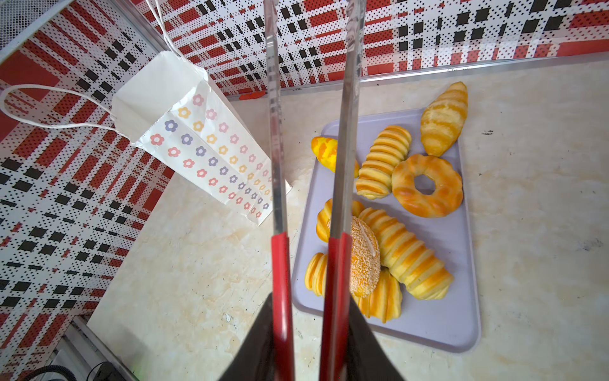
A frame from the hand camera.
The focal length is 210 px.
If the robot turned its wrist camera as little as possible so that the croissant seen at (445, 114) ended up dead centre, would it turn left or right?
Right.
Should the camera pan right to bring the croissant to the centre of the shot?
Yes.
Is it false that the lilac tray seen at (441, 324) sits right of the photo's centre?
No.
